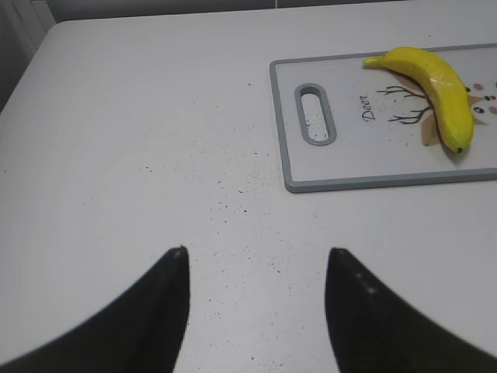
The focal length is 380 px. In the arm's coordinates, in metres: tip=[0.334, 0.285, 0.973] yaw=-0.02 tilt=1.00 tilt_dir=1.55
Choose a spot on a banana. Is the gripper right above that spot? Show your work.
Banana: at (436, 75)
Going straight down, the gripper lands: below the image
Offset right in the image ≈ 0.211 m
Offset up in the image ≈ 0.318 m
Image right, in the arm's axes = (cos(yaw), sin(yaw)) = (cos(-0.02), sin(-0.02)) = (1.000, -0.020)
Image up, in the arm's axes = (-sin(yaw), cos(yaw)) = (0.020, 1.000)
Move = offset right × image right + offset up × image up = 0.211 × (1.000, -0.020) + 0.318 × (0.020, 1.000) = (0.217, 0.314) m
Target = tip + move = (0.334, 0.285) + (0.217, 0.314) = (0.551, 0.599) m
Distance to move = √(0.217² + 0.314²) = 0.382 m
Lined up (within 0.02 m)? 0.382 ≥ 0.02, so no
